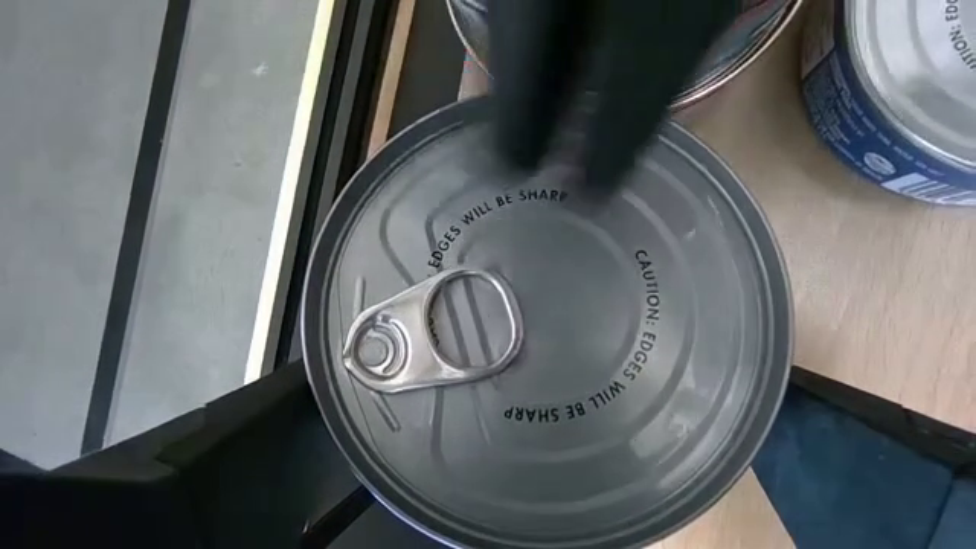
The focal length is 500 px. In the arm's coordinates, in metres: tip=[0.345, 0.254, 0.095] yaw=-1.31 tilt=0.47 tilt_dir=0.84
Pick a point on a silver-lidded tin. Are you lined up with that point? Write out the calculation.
Silver-lidded tin: pixel (574, 450)
Going straight down, the gripper lands at: (537, 365)
Error right in the image ≈ 0.010 m
Error up in the image ≈ -0.012 m
Image right, in the arm's axes = (cos(yaw), sin(yaw)) = (cos(-1.31), sin(-1.31)) = (0.258, -0.966)
Image up, in the arm's axes = (-sin(yaw), cos(yaw)) = (0.966, 0.258)
Move = error right × image right + error up × image up = 0.010 × (0.258, -0.966) + (-0.012) × (0.966, 0.258) = (-0.009, -0.013) m
Goal = tip + move = (0.345, 0.254) + (-0.009, -0.013) = (0.336, 0.241) m
Length of the move = √((-0.009)² + (-0.013)²) = 0.016 m
Lined up (within 0.02 m)? 0.016 < 0.02, so yes
